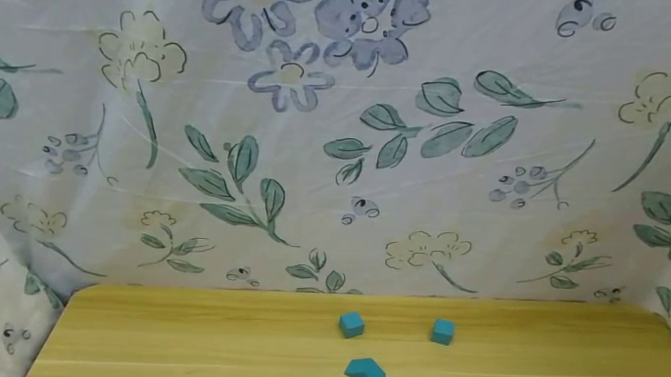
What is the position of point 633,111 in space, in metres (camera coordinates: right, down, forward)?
(0.348, -0.098, 0.568)

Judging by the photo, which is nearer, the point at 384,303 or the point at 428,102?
the point at 428,102

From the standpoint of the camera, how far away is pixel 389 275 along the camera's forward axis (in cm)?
74.4

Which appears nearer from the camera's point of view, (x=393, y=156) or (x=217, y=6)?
(x=217, y=6)

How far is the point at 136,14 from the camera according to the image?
505 millimetres

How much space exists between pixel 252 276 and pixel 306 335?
0.465 ft

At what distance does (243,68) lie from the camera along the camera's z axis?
1.715 ft

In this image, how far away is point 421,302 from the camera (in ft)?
2.500

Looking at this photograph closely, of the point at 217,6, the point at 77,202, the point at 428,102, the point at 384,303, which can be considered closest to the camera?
the point at 217,6

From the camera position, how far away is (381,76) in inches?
21.18

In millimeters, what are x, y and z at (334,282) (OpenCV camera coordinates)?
(-2, 175, 755)

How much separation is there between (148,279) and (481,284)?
55.4cm

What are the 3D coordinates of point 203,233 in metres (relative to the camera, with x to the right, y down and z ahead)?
(-0.195, 0.075, 0.673)

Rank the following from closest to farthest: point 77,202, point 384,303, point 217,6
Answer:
point 217,6 → point 77,202 → point 384,303

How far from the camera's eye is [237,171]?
1.984ft

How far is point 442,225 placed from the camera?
679 mm

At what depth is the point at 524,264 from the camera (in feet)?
2.393

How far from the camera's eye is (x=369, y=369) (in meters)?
0.634

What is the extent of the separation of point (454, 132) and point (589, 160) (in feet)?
0.610

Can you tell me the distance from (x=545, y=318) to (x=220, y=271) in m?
0.543

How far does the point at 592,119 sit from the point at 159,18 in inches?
19.66

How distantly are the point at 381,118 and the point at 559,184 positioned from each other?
0.885ft

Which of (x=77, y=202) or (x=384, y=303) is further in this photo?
(x=384, y=303)
